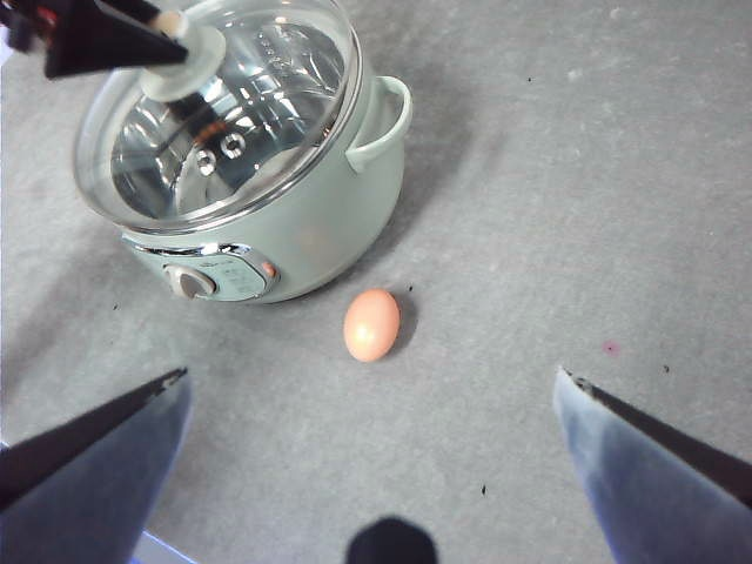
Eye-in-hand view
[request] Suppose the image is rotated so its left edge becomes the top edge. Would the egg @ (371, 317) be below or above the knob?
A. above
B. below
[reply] B.
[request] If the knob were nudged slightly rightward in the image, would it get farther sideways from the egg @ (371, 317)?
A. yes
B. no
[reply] B.
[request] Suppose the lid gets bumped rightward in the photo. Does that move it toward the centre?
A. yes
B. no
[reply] A.
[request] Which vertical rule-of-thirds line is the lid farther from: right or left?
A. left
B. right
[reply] B.
